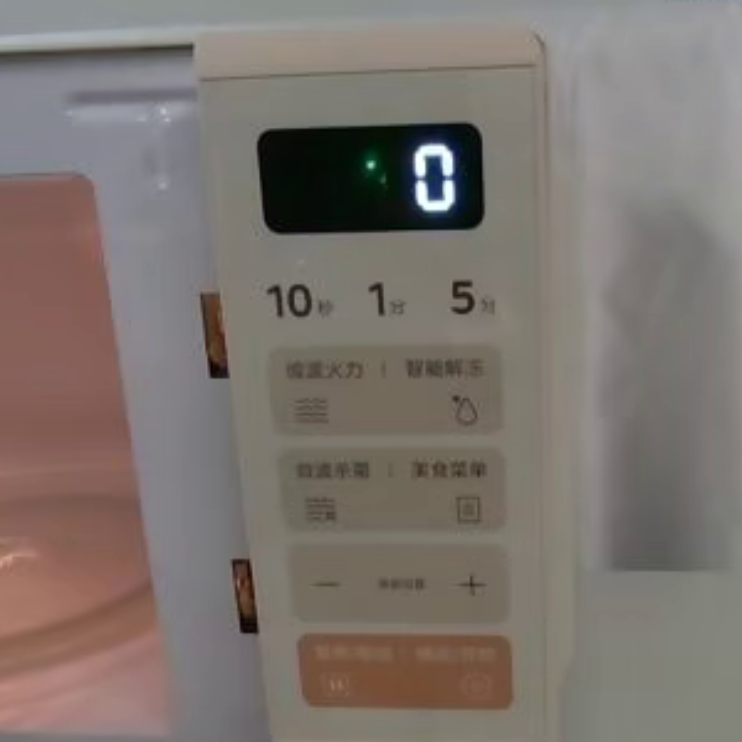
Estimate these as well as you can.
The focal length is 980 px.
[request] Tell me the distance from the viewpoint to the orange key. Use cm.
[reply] Around 26.9 cm.
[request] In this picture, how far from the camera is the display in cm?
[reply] Around 22.9 cm.
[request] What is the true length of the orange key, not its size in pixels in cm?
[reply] Around 5.9 cm.
